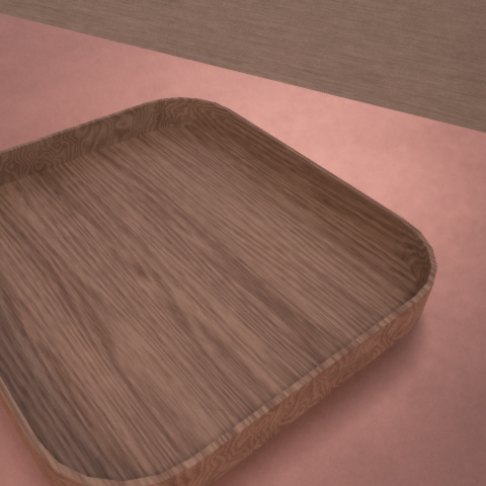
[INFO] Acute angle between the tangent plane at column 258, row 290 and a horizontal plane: 0°
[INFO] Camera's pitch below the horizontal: 42°
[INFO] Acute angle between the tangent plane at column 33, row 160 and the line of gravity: 0°
